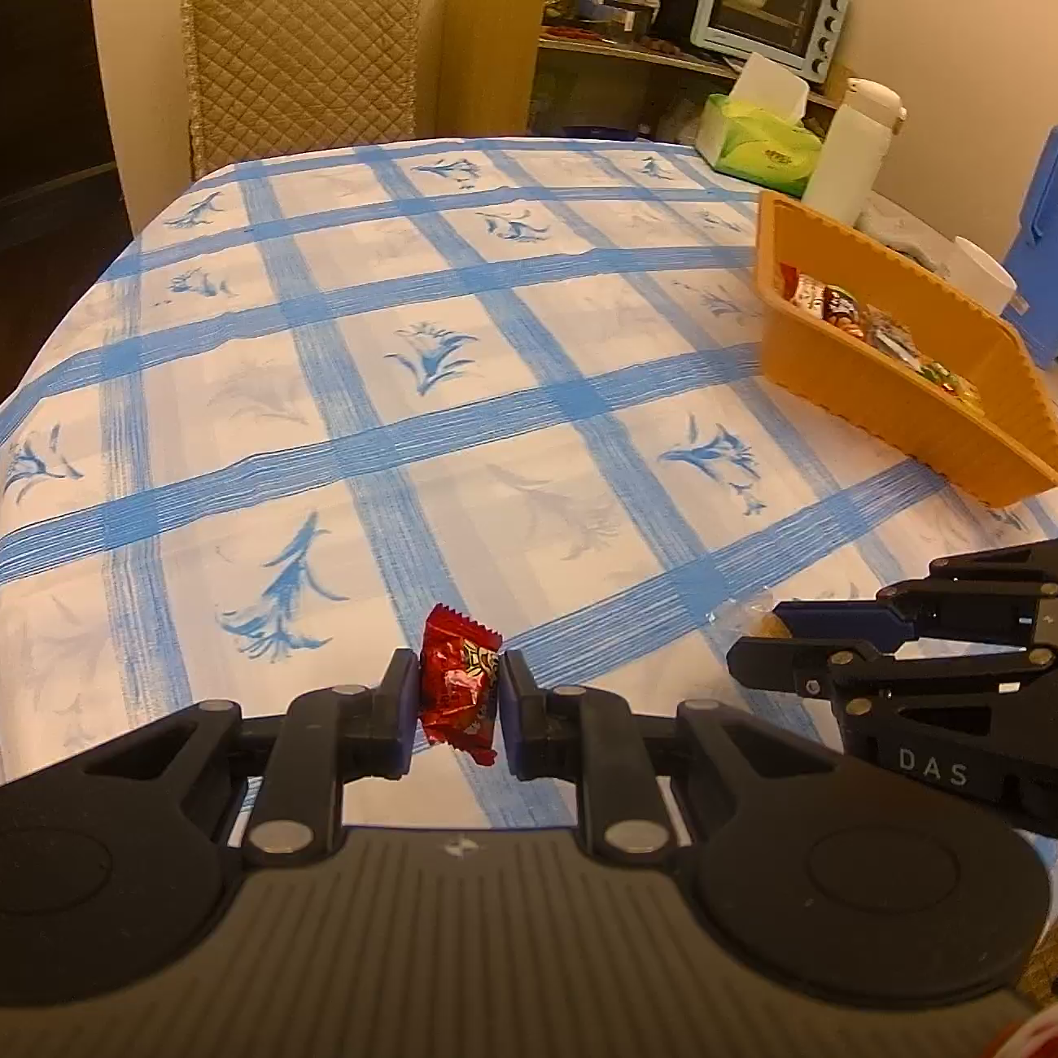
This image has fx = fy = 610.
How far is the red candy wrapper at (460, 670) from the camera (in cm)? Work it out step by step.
Actual span: about 3.4 cm
Edges: (456, 747), (463, 615)
Span in the image = sqrt((463 - 456)^2 + (747 - 615)^2) = 132 px
Distance from the camera = focal length * actual span / span in the image = 610 * 3.4 / 132 = 15.7 cm
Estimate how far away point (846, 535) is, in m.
0.274
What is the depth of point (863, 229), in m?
0.512
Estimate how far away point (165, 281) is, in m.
0.352
